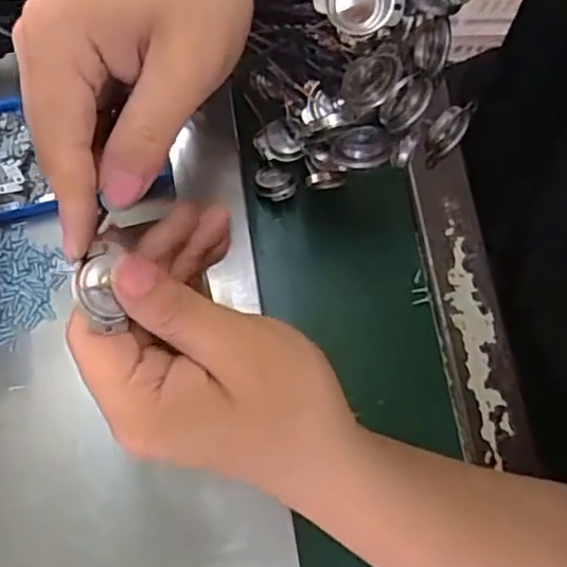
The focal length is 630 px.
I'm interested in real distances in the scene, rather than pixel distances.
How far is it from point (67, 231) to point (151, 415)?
2.83 inches

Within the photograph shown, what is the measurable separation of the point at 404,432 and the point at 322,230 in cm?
12.7

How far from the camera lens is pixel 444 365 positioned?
38.7cm

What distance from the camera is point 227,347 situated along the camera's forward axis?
0.238 metres

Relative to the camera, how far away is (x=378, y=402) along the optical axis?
1.241 ft

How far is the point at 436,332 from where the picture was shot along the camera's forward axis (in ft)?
1.281

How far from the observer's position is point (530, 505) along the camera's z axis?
32.4 cm

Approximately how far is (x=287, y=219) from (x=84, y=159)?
20.1 cm

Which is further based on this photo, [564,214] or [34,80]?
[564,214]

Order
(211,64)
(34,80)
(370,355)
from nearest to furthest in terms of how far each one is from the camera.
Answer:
(34,80)
(211,64)
(370,355)

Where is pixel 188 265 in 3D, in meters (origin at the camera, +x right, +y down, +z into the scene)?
(-0.039, -0.008, 0.254)

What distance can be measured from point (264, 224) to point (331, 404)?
0.549 ft

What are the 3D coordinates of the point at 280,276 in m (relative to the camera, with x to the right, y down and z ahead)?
(-0.003, -0.005, 0.391)

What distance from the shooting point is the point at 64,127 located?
0.203m

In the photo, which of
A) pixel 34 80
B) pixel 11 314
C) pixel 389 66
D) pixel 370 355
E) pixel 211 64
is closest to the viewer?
pixel 34 80

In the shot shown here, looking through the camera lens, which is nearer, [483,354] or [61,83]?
[61,83]

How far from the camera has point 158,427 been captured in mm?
220

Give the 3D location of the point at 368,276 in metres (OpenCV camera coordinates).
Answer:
(0.050, -0.005, 0.396)

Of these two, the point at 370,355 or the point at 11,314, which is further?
the point at 370,355

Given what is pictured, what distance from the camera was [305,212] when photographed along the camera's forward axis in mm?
401

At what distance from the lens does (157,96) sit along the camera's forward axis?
0.213m

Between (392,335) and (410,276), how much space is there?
0.125ft

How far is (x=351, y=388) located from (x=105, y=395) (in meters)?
0.187
